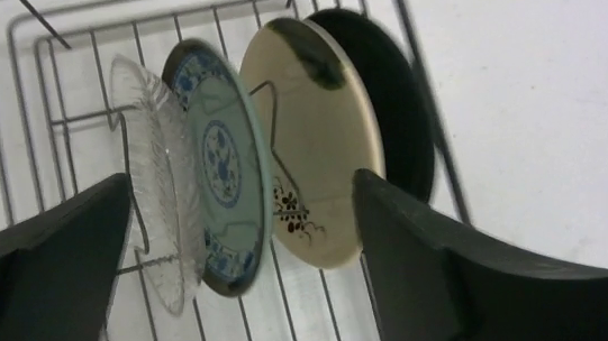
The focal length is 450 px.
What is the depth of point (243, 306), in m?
0.327
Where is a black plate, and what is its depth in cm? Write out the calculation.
Location: (381, 64)
Endpoints: (343, 9), (431, 188)
Size in the image = sqrt((431 - 343)**2 + (188 - 9)**2) = 199 px
Real size ~ 10.6 cm
Distance from the camera = focal length * real size / size in the image = 450 * 10.6 / 199 = 24.0 cm
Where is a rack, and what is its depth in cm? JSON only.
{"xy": [42, 103], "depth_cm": 33.2}
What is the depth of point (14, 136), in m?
0.326
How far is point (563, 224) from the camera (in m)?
0.366
